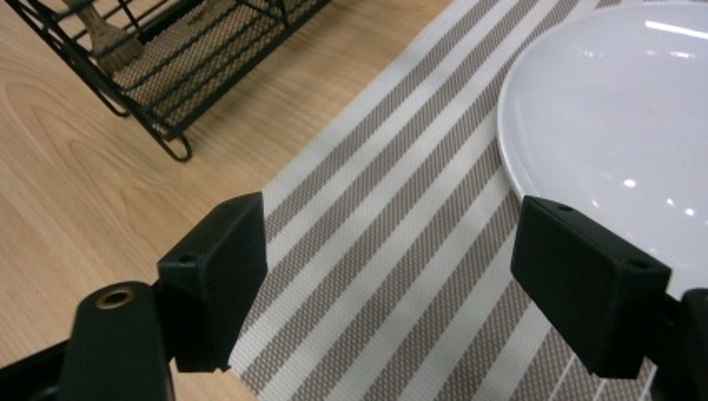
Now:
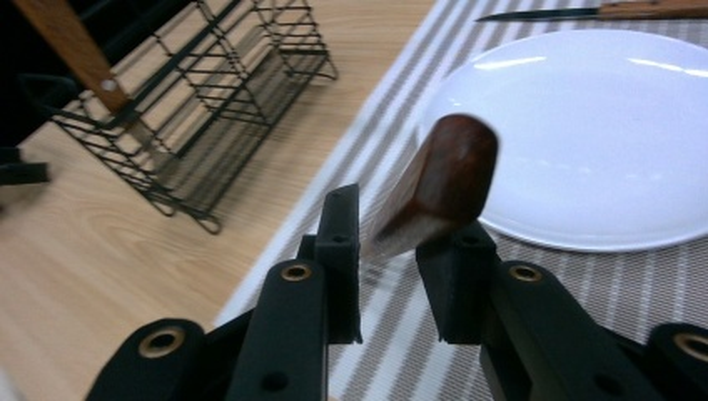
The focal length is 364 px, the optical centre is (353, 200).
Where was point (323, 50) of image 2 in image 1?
out of view
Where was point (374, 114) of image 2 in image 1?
[434, 51]
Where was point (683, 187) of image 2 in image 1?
out of view
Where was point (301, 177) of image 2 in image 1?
[316, 113]
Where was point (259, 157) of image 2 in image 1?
[263, 67]
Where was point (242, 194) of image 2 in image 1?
[231, 113]
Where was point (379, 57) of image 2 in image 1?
out of view
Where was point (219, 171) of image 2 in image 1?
[204, 70]
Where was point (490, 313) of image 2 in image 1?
on the gripper
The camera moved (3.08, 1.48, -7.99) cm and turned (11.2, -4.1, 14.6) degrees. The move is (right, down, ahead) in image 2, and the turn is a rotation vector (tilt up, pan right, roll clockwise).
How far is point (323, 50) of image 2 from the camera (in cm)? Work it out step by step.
Match in image 1: out of view, so can't triangulate
Depth ≈ 36.7 cm
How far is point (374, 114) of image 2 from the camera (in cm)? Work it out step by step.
Match in image 1: (434, 51)
Lens distortion: small
Without the rotation = (434, 51) rotated by (-11.2, 4.1, -14.6) degrees = (426, 109)
Parallax in x = 426 - 374 = 52 px
Pixels from centre = 426 - 353 = 73 px
Depth = (focal length * move right - pixels from centre * move ahead) / parallax = (364 * 3.08 - 73 * (-7.99)) / 52 = (1121.12 - (-583.27)) / 52 = 1704.39 / 52 = 32.8 cm
